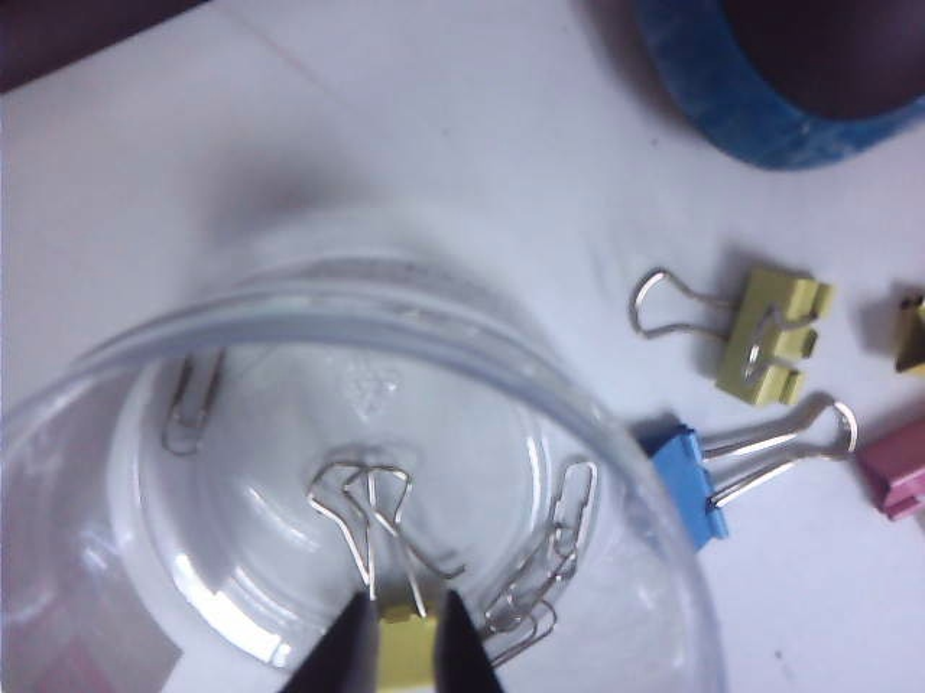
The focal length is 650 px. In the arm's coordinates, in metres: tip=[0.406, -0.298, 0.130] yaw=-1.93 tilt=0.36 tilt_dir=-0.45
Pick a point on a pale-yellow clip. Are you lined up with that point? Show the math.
Pale-yellow clip: at (403, 650)
Spot straight below the gripper: (424, 499)
Offset right in the image ≈ -0.003 m
Offset up in the image ≈ -0.028 m
Image right, in the arm's axes = (cos(yaw), sin(yaw)) = (cos(-1.93), sin(-1.93)) = (-0.352, -0.936)
Image up, in the arm's axes = (-sin(yaw), cos(yaw)) = (0.936, -0.352)
Move = offset right × image right + offset up × image up = -0.003 × (-0.352, -0.936) + (-0.028) × (0.936, -0.352) = (-0.025, 0.013) m
Goal = tip + move = (0.406, -0.298) + (-0.025, 0.013) = (0.381, -0.285) m
Length of the move = √((-0.025)² + 0.013²) = 0.028 m
Lined up (within 0.02 m)? 0.028 ≥ 0.02, so no
